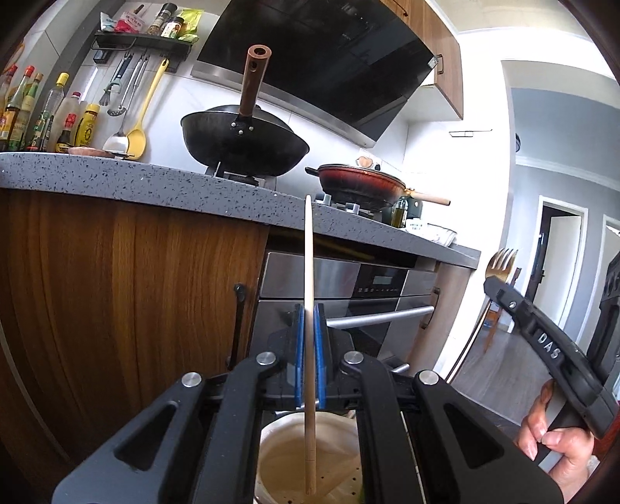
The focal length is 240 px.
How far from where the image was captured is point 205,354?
329 millimetres

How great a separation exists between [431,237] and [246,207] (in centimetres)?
76.7

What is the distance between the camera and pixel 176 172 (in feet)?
0.74

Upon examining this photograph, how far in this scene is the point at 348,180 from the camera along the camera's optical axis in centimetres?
72.5

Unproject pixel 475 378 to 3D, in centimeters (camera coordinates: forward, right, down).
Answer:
(128.1, 127.3, 93.3)

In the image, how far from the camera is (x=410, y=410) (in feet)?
0.20

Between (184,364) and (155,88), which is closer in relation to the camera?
(184,364)

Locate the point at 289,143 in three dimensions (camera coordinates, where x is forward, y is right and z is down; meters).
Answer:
(0.524, -0.041, -0.263)

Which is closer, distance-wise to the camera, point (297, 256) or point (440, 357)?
point (297, 256)

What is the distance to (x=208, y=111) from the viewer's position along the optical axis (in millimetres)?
417

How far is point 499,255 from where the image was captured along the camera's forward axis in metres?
0.18

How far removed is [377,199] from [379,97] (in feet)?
1.82

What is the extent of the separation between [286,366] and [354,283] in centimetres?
40.8

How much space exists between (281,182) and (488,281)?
0.88m

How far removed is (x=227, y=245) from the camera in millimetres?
311

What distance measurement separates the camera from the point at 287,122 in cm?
88.1
